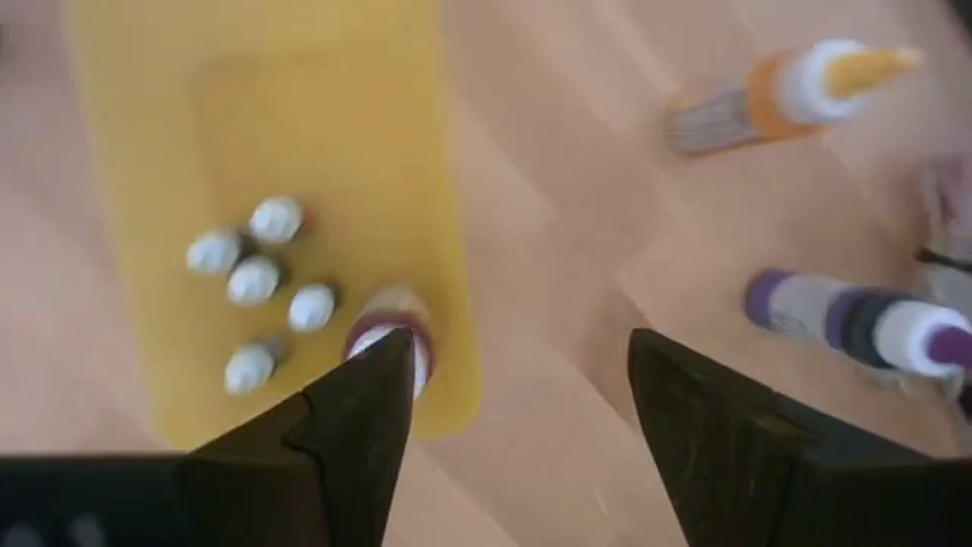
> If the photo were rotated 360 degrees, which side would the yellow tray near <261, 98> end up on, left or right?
left
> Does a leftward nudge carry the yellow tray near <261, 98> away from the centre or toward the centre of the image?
away from the centre
